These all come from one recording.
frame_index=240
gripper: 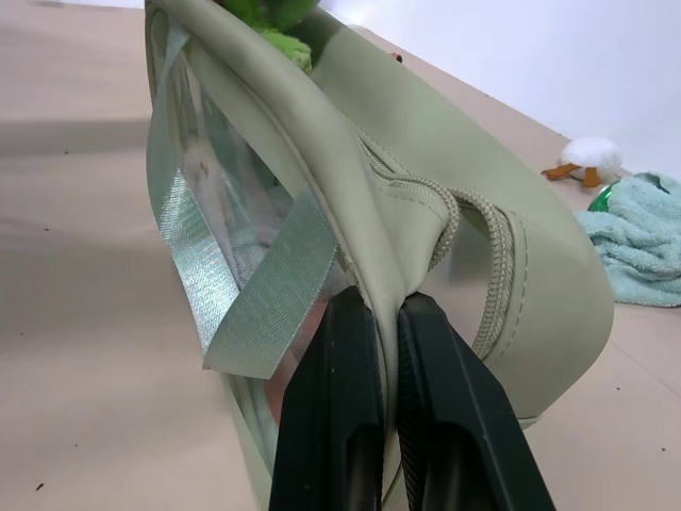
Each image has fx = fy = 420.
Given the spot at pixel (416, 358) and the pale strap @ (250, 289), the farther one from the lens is the pale strap @ (250, 289).
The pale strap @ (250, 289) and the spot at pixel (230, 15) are 75 mm apart.
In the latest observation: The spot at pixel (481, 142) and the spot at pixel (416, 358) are 90 mm apart.
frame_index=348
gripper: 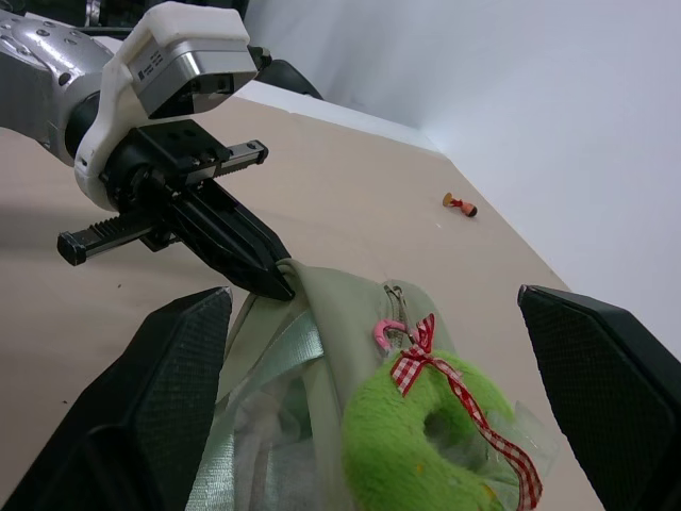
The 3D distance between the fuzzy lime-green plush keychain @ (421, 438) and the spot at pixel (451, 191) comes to 710 mm.
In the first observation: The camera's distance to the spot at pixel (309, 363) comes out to 70 mm.
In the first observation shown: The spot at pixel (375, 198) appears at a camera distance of 98 mm.
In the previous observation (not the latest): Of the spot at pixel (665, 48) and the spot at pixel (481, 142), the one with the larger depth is the spot at pixel (665, 48).
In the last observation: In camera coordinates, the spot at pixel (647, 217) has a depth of 605 mm.
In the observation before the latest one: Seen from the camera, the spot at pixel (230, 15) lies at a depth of 114 mm.
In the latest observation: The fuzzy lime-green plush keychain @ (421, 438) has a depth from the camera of 116 mm.
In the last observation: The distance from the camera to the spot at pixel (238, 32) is 169 mm.
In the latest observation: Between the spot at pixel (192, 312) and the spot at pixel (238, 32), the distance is 135 mm.
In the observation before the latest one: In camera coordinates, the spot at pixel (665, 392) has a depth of 281 mm.
